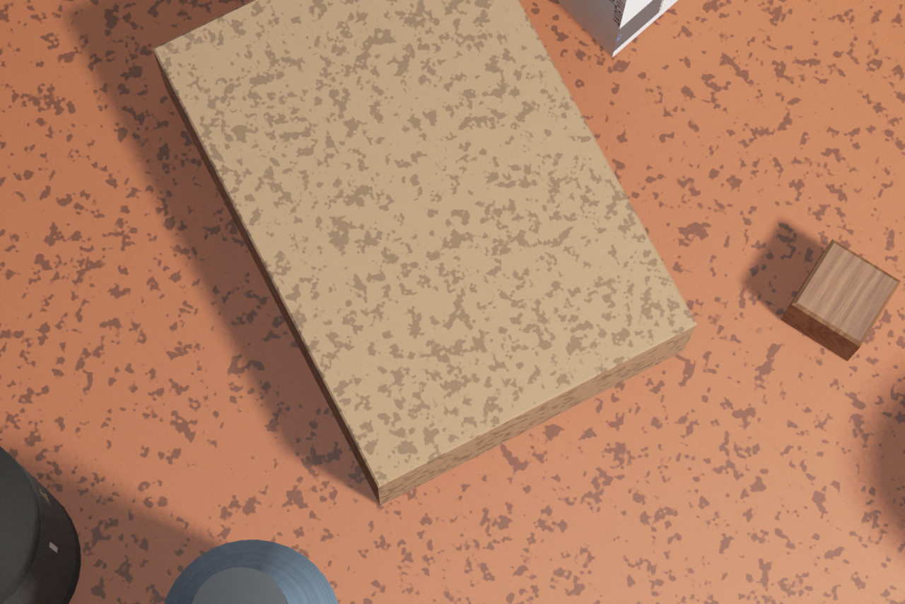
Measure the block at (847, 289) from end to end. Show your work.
True size ≈ 3.8 cm
Opposite edges: (815, 341), (866, 259)
Size in pixels = √((866 − 815)² + (341 − 259)²) = 97 px
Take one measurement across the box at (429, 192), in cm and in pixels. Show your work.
True size ≈ 13.2 cm
Opposite edges: (264, 278), (581, 115)
Size in pixels = √((581 − 264)² + (278 − 115)²) = 356 px
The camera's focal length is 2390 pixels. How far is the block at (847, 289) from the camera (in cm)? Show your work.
Distance from the camera = focal length × true size ÷ size in pixels = 2390 × 3.8 ÷ 97 = 93.6 cm
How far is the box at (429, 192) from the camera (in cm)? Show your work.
Distance from the camera = focal length × true size ÷ size in pixels = 2390 × 13.2 ÷ 356 = 88.6 cm
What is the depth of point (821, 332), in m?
0.904
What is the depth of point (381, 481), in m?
0.856
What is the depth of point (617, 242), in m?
0.877
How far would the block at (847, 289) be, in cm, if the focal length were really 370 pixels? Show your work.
Distance from the camera = focal length × true size ÷ size in pixels = 370 × 3.8 ÷ 97 = 14.5 cm
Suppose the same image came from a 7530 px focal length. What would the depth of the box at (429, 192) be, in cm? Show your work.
Distance from the camera = focal length × true size ÷ size in pixels = 7530 × 13.2 ÷ 356 = 279.2 cm
